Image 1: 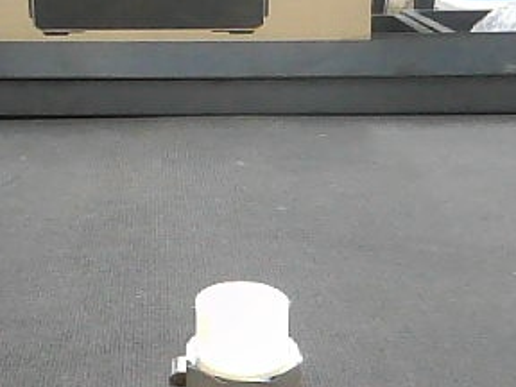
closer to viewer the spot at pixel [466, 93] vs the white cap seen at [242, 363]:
The white cap seen at [242, 363]
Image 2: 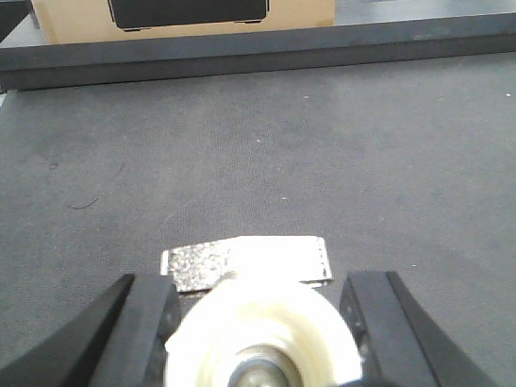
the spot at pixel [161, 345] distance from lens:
10 cm
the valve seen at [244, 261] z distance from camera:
15 cm
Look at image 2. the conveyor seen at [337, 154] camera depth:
67 cm
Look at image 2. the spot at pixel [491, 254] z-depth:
55 cm
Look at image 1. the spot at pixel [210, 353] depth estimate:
29 cm
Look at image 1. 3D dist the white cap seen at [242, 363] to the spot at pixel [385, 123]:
65 cm
